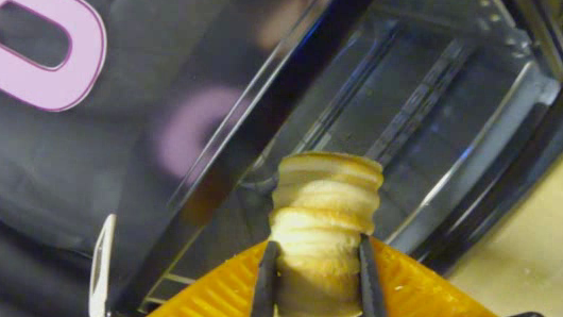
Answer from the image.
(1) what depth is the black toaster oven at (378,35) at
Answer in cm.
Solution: The camera sees the black toaster oven at (378,35) at a depth of 32.2 centimetres.
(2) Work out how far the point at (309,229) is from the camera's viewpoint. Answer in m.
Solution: The distance from the camera to the point at (309,229) is 0.127 metres.
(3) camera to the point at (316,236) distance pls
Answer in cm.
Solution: From the viewpoint of this photo, the point at (316,236) is 12.5 centimetres away.
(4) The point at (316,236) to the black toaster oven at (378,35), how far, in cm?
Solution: Between the point at (316,236) and the black toaster oven at (378,35), the distance is 27.7 centimetres.
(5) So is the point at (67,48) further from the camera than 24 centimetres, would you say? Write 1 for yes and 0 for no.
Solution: 1
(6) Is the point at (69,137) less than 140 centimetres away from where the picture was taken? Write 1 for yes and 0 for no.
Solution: 1
